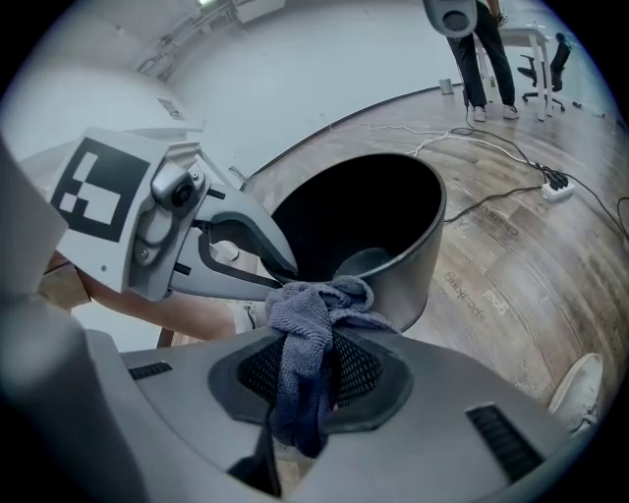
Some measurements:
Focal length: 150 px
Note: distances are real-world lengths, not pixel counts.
How much is the distance from the spot at pixel (391, 268) to the spot at pixel (318, 331)? A rough figure will do. Use a full sentence.

A string stretched from the spot at pixel (391, 268) to the spot at pixel (318, 331) would measure 0.07 m.

Locate the blue-grey cloth with one point. It may not be in the frame, in which case answer not visible.

(317, 312)

Estimate the real-world distance between the spot at pixel (442, 255) and the spot at pixel (204, 131). A rough figure will do. Use a full sentence.

The direct distance between the spot at pixel (442, 255) and the spot at pixel (204, 131) works out to 3.57 m.

